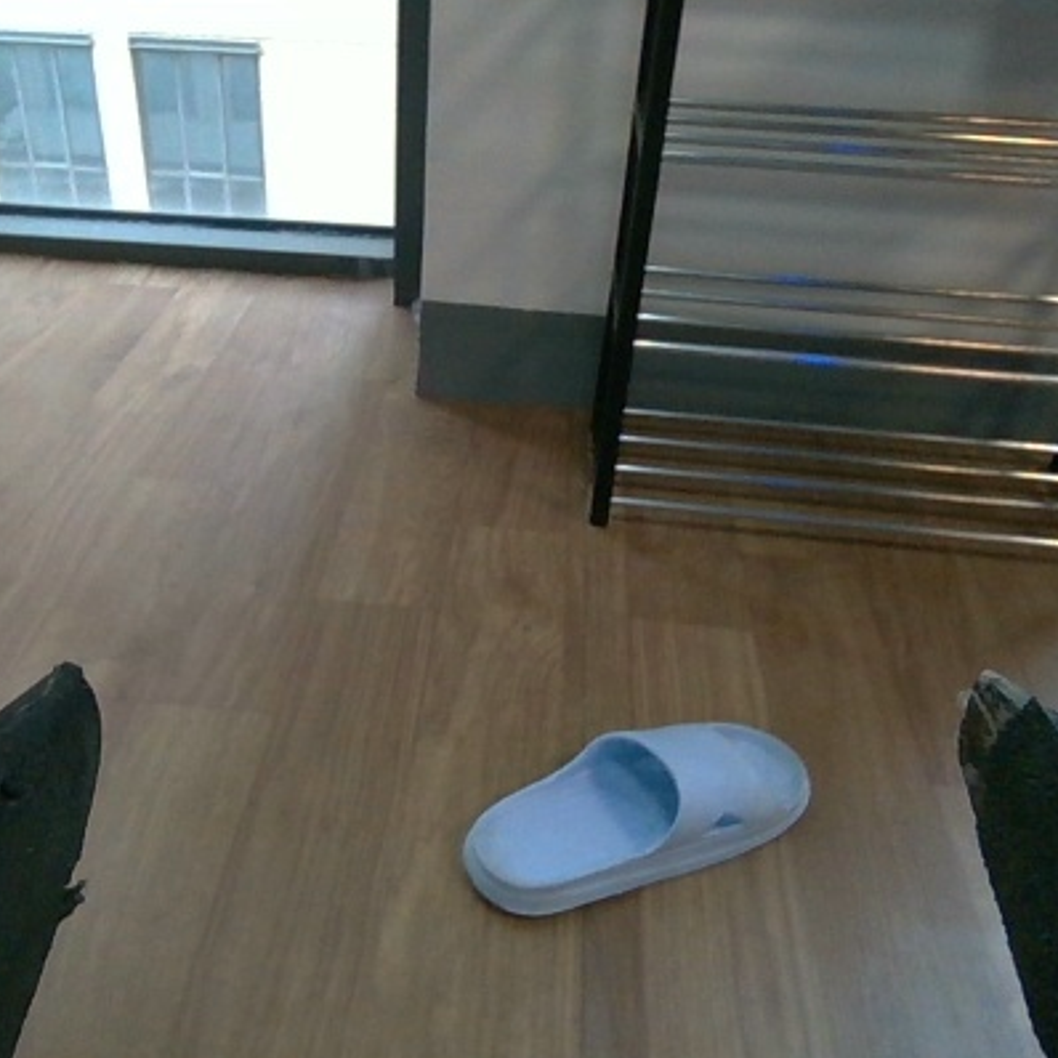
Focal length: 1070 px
For a 20cm opening, is the light blue slipper narrow enough? Yes or no?
Yes
Figure out the length of the light blue slipper. (in cm) Just the number.
24.1
Tell me which of the rack and the light blue slipper is more distant from the lens.
rack
